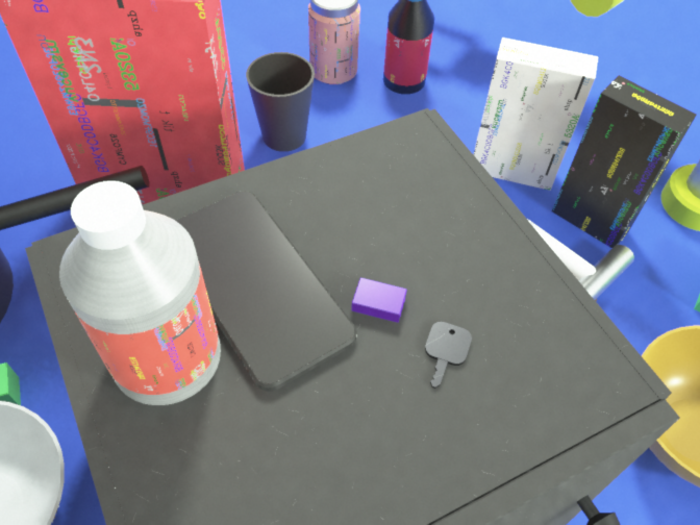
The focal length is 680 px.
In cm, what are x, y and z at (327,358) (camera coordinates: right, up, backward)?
(-1.4, -6.0, -42.3)

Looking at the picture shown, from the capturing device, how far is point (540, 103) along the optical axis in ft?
2.433

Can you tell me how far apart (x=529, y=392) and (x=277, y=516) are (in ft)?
0.548

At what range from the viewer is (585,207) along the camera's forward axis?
776mm

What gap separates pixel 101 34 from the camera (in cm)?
59.8

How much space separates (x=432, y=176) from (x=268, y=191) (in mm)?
125

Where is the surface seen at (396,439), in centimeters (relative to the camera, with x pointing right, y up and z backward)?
(2.7, -10.3, -39.9)

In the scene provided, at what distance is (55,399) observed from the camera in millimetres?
663

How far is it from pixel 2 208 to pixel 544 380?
515 millimetres

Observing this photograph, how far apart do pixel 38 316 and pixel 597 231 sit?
2.044ft

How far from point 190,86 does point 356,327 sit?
32.7 cm

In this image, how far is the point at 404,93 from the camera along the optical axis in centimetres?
93.2

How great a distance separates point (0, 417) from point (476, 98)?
68.6 centimetres

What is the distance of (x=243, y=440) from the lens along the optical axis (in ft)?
1.298

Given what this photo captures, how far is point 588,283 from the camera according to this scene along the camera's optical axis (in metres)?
0.727

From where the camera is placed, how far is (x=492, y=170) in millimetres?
839

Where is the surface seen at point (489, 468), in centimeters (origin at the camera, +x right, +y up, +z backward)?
(7.9, -11.7, -39.0)

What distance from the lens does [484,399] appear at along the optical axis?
0.415 m
